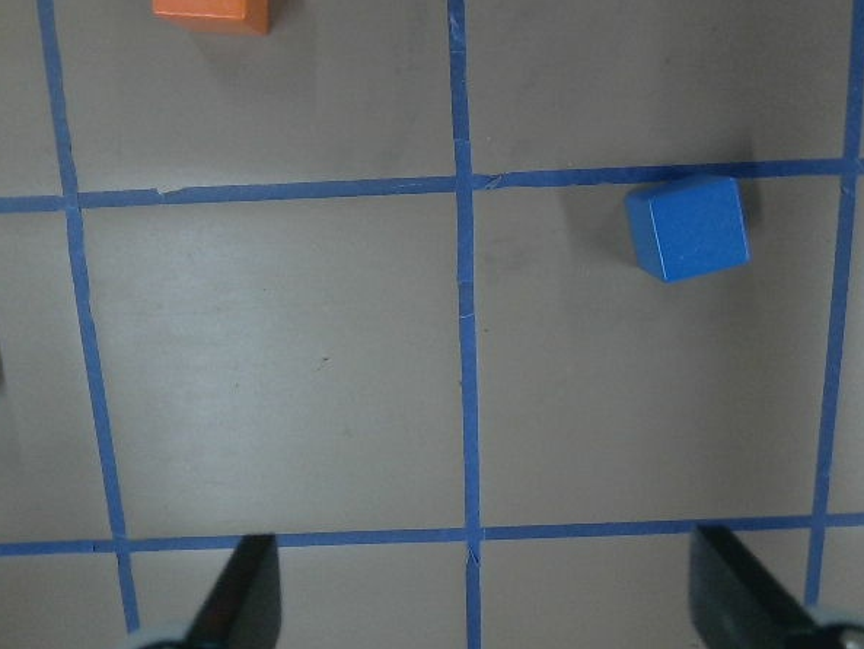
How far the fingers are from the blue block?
Around 26.5 cm
